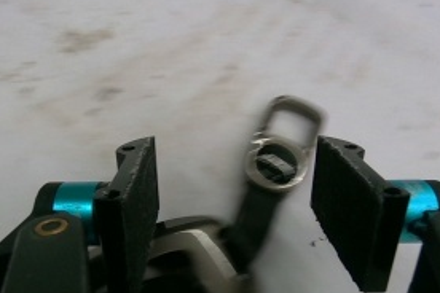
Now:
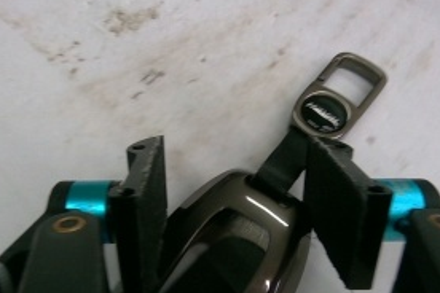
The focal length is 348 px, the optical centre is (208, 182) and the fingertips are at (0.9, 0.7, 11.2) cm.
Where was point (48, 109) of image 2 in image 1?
[2, 128]
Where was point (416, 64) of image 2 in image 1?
[354, 75]
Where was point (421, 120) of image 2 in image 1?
[363, 124]
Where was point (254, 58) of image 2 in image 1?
[206, 73]
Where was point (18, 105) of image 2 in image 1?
out of view
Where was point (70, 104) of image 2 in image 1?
[26, 122]
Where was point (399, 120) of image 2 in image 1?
[344, 125]
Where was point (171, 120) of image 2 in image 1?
[129, 134]
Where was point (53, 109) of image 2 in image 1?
[7, 128]
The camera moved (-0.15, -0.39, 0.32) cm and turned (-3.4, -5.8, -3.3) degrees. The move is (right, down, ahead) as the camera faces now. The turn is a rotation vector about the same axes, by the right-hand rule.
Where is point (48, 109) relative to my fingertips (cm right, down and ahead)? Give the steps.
Same point in image 1: (2, 128)
Lens distortion: small
Without the rotation = (2, 128) rotated by (3.4, 5.8, 3.3) degrees = (49, 100)
Parallax in y = 100 − 109 = -9 px, too small to triangulate
Depth ≈ 12.9 cm
Right of the camera = (x − centre x) × depth ÷ focal length = (48 − 208) × 12.9 ÷ 348 = -5.9 cm
Down from the camera = (y − centre y) × depth ÷ focal length = (109 − 182) × 12.9 ÷ 348 = -2.7 cm
From the fingertips = (right, down, depth) − fingertips = (-5.9, -2.7, 12.9) − (0.9, 0.7, 11.2) = (-6.8, -3.4, 1.7) cm
Is that point where the fingertips would close? no
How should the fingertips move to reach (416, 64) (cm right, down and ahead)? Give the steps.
Same point in image 1: (354, 75)
Lens distortion: small
Without the rotation = (354, 75) rotated by (3.4, 5.8, 3.3) degrees = (408, 56)
Parallax in x = 408 − 416 = -8 px, too small to triangulate
Depth ≈ 13.6 cm
Right of the camera = (x − centre x) × depth ÷ focal length = (416 − 208) × 13.6 ÷ 348 = 8.1 cm
Down from the camera = (y − centre y) × depth ÷ focal length = (64 − 182) × 13.6 ÷ 348 = -4.6 cm
From the fingertips = (right, down, depth) − fingertips = (8.1, -4.6, 13.6) − (0.9, 0.7, 11.2) = (7.2, -5.3, 2.4) cm
Is that point where the fingertips would close? no
